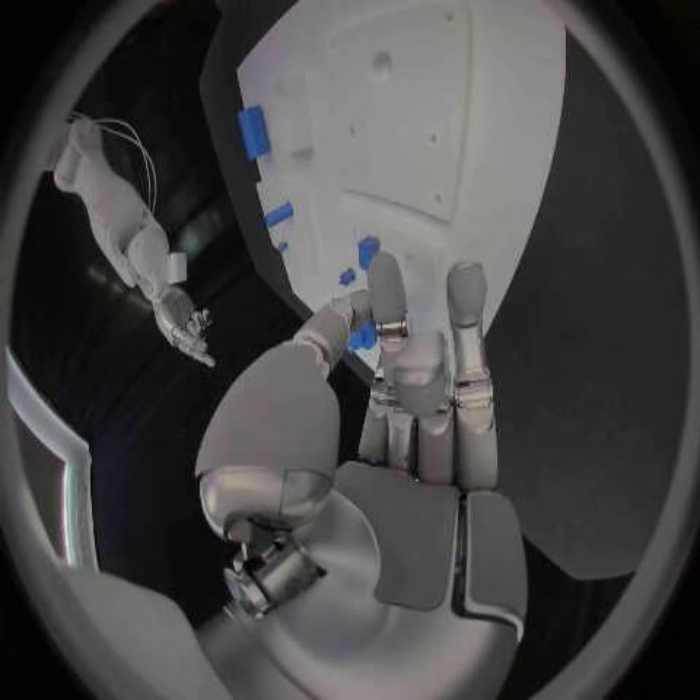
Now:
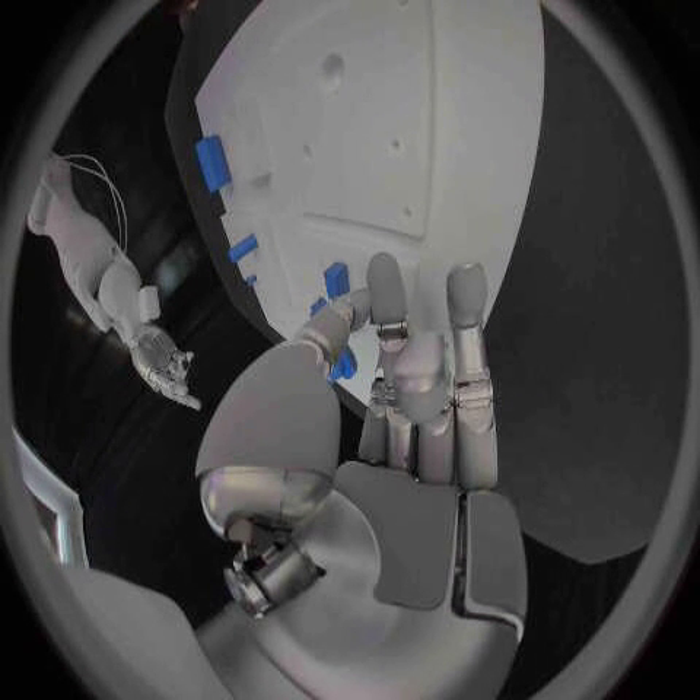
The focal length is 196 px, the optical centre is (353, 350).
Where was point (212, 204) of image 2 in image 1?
[247, 172]
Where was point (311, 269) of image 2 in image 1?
[345, 240]
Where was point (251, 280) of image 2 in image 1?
[281, 248]
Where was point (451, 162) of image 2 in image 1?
[479, 160]
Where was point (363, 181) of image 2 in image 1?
[401, 166]
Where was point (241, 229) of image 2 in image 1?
[276, 198]
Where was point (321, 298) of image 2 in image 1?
[349, 269]
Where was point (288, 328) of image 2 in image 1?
[313, 298]
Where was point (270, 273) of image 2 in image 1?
[302, 241]
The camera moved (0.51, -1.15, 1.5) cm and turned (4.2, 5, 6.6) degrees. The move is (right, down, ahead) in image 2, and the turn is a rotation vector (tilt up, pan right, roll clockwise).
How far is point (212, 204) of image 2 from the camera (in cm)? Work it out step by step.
Same point in image 1: (247, 172)
Lens distortion: too large to triangulate
Estimated depth ≈ 28.9 cm
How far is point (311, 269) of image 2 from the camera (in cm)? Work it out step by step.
Same point in image 1: (345, 240)
Lens distortion: too large to triangulate
Estimated depth ≈ 19.0 cm
